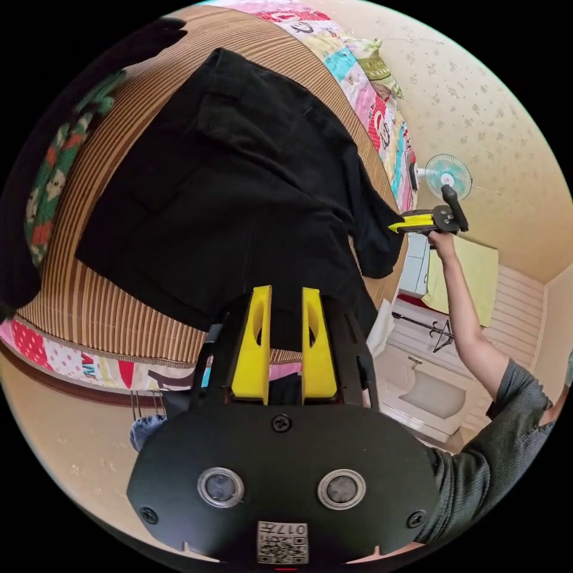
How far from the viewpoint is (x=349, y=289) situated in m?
0.510

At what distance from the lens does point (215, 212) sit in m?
0.195

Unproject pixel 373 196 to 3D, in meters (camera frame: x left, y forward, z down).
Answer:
(-0.238, 0.392, -0.271)

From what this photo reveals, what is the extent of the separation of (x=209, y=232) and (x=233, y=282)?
82 mm

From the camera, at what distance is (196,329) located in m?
0.229

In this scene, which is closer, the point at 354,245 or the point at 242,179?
the point at 242,179

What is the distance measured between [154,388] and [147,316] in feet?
0.406

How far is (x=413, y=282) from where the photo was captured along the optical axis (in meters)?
1.637

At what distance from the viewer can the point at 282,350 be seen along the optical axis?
381 mm

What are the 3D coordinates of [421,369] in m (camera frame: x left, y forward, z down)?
(-1.682, 1.601, 0.974)

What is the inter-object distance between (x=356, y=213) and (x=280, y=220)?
0.263 meters

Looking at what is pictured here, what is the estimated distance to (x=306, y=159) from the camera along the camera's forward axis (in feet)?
0.888

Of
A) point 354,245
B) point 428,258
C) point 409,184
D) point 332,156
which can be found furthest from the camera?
point 428,258

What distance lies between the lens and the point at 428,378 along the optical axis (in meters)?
1.527

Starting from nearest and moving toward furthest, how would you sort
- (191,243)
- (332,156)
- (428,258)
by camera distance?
(191,243), (332,156), (428,258)

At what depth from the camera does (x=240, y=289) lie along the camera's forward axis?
0.259 meters

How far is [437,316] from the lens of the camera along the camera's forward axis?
1.618m

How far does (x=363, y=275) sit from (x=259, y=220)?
0.468 metres

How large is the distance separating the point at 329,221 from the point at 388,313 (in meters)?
0.800

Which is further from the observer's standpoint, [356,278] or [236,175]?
[356,278]

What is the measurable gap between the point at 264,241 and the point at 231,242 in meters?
0.059

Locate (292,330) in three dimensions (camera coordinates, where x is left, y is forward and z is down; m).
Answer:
(-0.006, 0.379, 0.087)

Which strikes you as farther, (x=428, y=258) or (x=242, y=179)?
(x=428, y=258)
